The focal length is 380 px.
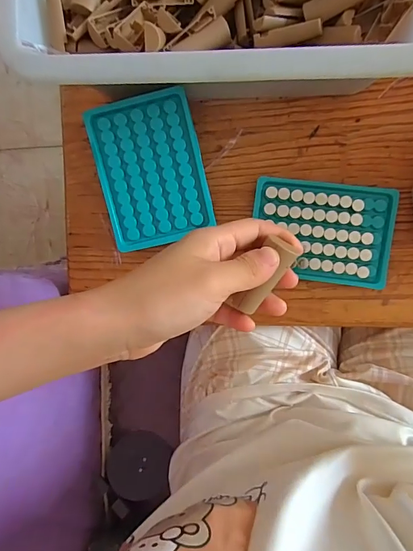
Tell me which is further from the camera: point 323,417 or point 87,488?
point 87,488

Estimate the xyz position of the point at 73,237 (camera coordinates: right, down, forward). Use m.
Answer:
(-0.142, -0.041, 0.407)

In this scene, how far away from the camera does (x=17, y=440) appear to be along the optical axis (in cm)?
35.8

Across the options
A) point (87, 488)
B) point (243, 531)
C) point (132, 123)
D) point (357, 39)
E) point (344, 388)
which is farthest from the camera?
point (87, 488)

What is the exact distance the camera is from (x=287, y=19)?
28.7cm

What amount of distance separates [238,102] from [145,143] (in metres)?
0.103

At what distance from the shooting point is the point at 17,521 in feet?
1.181

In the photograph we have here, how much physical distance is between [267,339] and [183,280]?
23.5cm

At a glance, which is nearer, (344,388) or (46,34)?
(46,34)

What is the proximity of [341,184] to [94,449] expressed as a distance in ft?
1.414

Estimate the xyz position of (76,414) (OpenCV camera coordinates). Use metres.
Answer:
(-0.154, 0.165, 0.450)

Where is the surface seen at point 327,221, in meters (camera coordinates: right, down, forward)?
(0.115, -0.052, 0.363)

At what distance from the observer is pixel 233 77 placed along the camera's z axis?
276mm

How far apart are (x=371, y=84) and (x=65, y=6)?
0.274 m

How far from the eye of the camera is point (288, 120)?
1.223ft

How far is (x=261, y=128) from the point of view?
376mm

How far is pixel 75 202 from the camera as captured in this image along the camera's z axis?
1.345ft

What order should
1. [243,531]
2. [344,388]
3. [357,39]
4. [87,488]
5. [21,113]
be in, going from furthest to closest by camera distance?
[21,113] > [87,488] > [344,388] > [357,39] > [243,531]

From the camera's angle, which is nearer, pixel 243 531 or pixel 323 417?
pixel 243 531

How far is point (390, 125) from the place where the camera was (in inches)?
14.32

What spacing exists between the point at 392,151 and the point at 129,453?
46.9 centimetres

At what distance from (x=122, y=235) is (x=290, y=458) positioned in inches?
9.85

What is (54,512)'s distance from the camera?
0.411 meters
